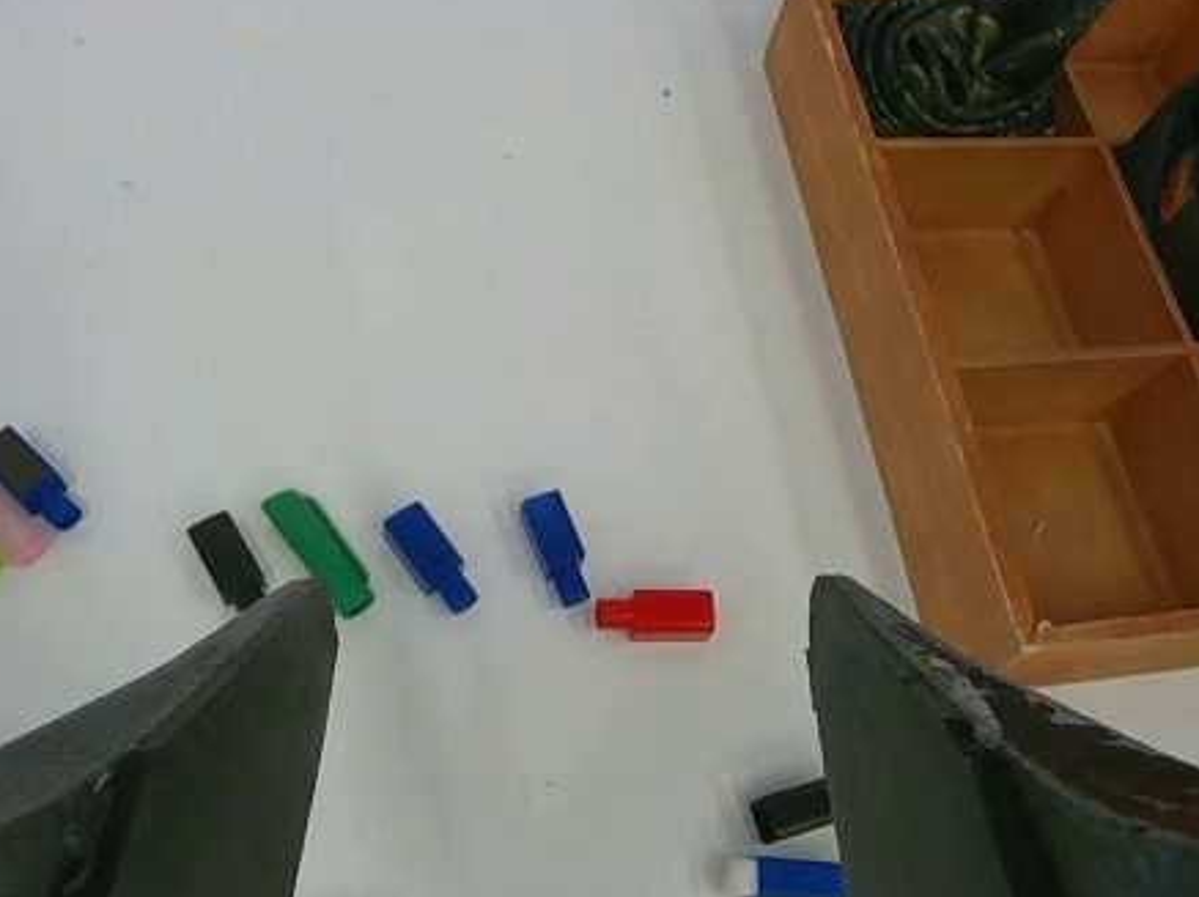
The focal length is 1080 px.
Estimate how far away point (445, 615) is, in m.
0.309
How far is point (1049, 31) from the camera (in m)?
0.345
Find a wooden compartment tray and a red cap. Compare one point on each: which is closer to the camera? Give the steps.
Wooden compartment tray: pixel (1126, 495), depth: about 35.4 cm
Red cap: pixel (657, 615), depth: about 30.5 cm
Comparison: 30.5 < 35.4
Closer to the camera: red cap
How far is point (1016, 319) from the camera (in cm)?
38.0
